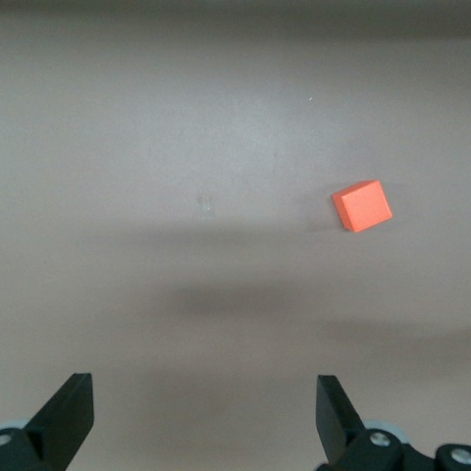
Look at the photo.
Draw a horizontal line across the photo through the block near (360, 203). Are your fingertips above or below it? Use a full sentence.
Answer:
In the photo, the fingertips are below the block near (360, 203).
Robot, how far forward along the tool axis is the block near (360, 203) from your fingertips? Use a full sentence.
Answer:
Along the gripper's pointing direction, the block near (360, 203) lies ahead of the fingertips by 30.2 centimeters.
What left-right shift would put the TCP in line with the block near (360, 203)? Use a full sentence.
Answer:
The off-center distance of the block near (360, 203) from the gripper centerline is 16.7 centimeters to the right.
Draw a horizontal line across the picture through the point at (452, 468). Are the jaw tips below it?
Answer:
No.
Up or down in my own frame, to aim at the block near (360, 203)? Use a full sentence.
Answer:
From the wrist cam's viewpoint, getting the tool on the block near (360, 203) means going up.
